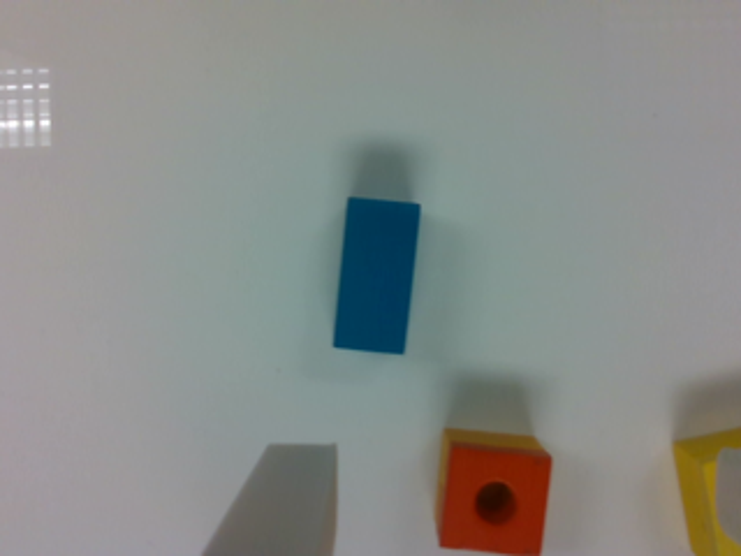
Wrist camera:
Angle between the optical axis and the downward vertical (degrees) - 2°
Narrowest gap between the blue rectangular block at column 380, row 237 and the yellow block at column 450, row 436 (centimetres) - 4.2 centimeters
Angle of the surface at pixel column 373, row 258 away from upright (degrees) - 89°
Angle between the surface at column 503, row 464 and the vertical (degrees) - 89°
